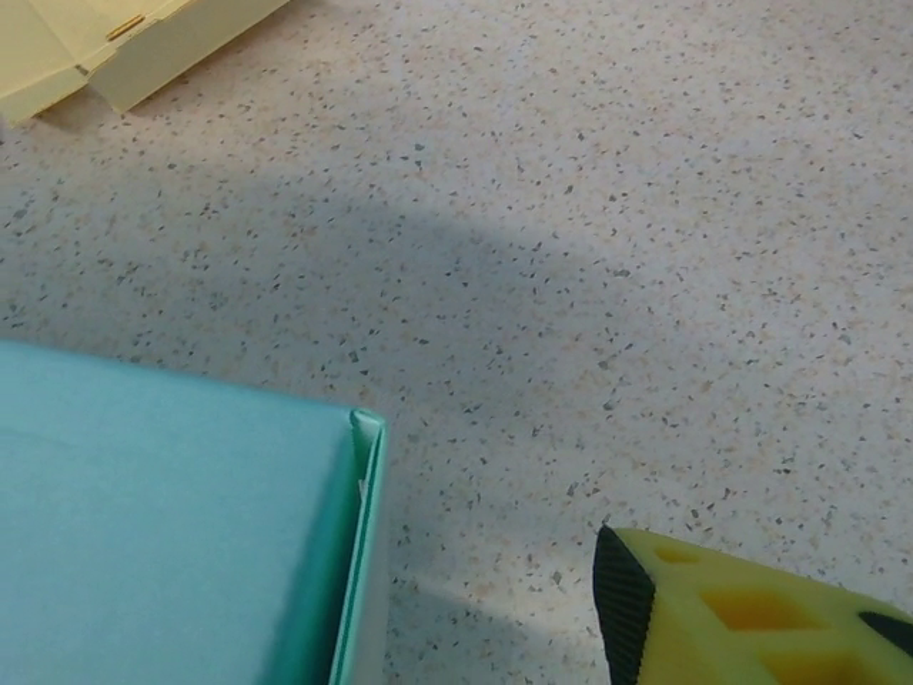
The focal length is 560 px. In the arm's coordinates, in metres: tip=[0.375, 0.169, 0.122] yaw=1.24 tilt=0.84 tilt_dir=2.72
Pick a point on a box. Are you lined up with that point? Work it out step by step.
Box: at (124, 49)
Going straight down, the gripper lands at: (434, 564)
Error right in the image: about -0.120 m
Error up in the image: about 0.181 m
Image right, in the arm's axes = (cos(yaw), sin(yaw)) = (cos(1.24), sin(1.24)) = (0.325, 0.946)
Image up, in the arm's axes = (-sin(yaw), cos(yaw)) = (-0.946, 0.325)
Move = error right * image right + error up * image up = -0.120 * (0.325, 0.946) + 0.181 * (-0.946, 0.325) = (-0.210, -0.055) m
Target = tip + move = (0.375, 0.169) + (-0.210, -0.055) = (0.165, 0.114) m
Length of the move = sqrt((-0.210)^2 + (-0.055)^2) = 0.217 m
Lined up (within 0.02 m)? 0.217 >= 0.02, so no
